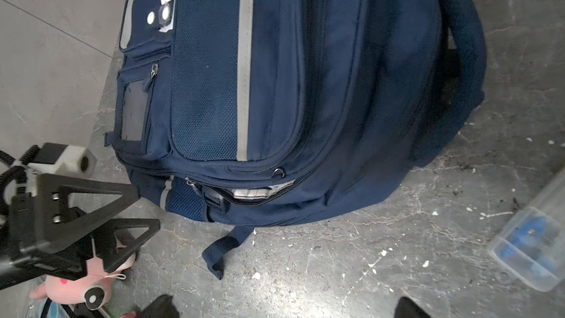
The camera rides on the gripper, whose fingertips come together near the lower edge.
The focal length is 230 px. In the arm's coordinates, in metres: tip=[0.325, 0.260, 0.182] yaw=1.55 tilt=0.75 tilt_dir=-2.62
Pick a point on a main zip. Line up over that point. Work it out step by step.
Main zip: at (265, 193)
Going straight down, the gripper lands at: (353, 248)
Offset right in the image ≈ -0.061 m
Offset up in the image ≈ 0.052 m
Image right, in the arm's axes = (cos(yaw), sin(yaw)) = (cos(1.55), sin(1.55)) = (0.021, 1.000)
Image up, in the arm's axes = (-sin(yaw), cos(yaw)) = (-1.000, 0.021)
Move = offset right × image right + offset up × image up = -0.061 × (0.021, 1.000) + 0.052 × (-1.000, 0.021) = (-0.053, -0.060) m
New position = tip + move = (0.325, 0.260) + (-0.053, -0.060) = (0.272, 0.200) m
Distance to move = √((-0.053)² + (-0.060)²) = 0.080 m
Lined up already (within 0.02 m)? 0.080 ≥ 0.02, so no
